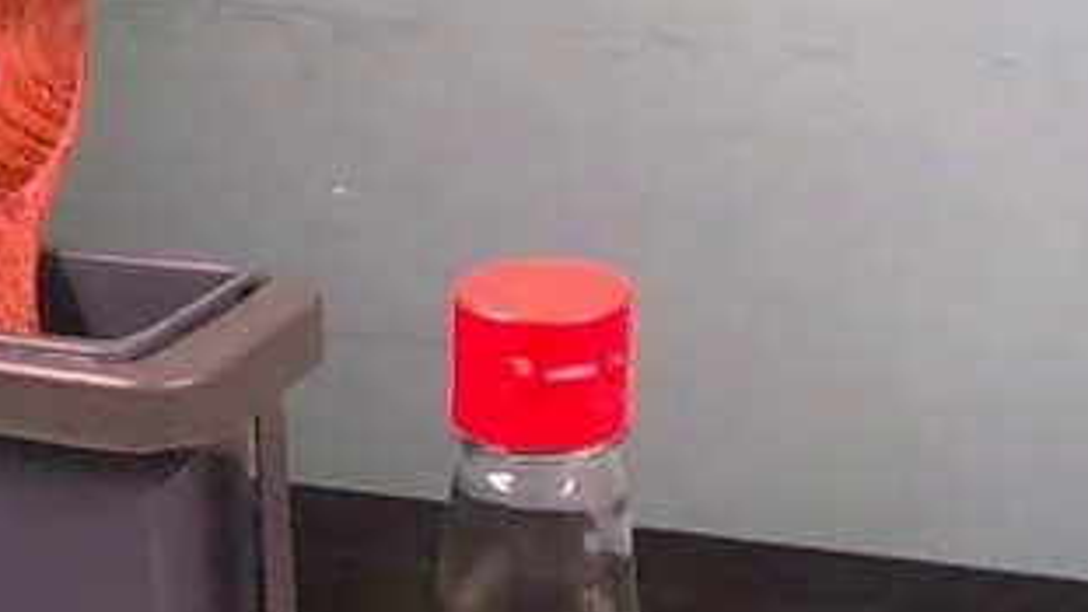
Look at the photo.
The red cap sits 204 millimeters from the camera.
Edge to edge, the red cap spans 27 millimeters.
